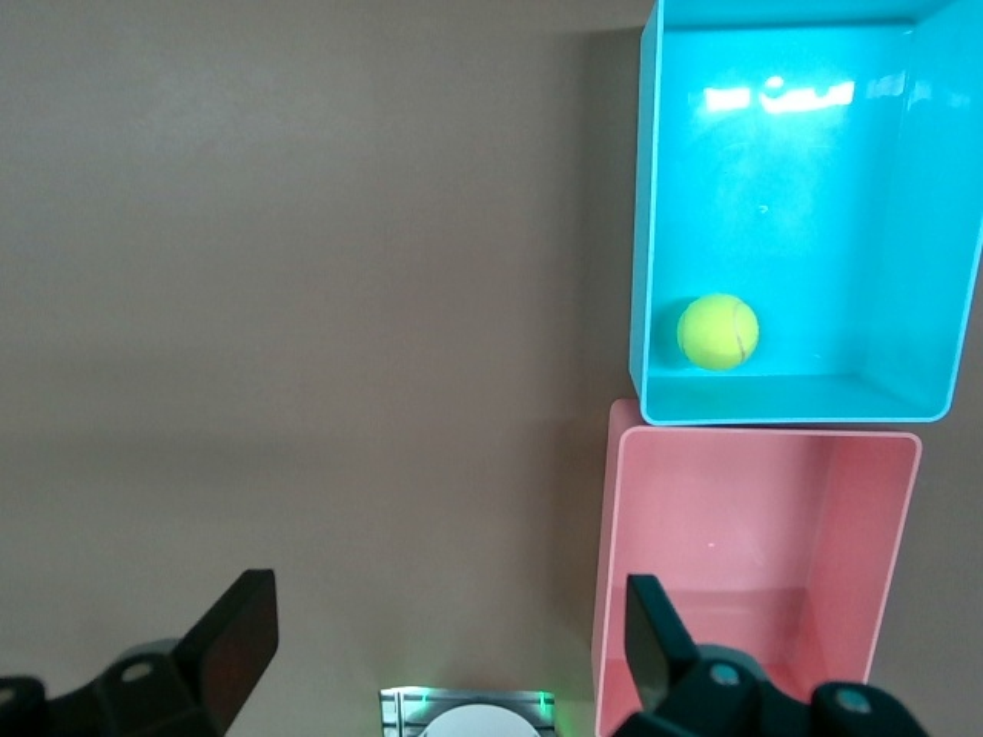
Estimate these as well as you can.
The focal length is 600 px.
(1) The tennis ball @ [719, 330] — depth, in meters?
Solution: 0.466
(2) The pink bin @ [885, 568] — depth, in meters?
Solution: 0.476
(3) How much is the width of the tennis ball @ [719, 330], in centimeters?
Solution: 6.2
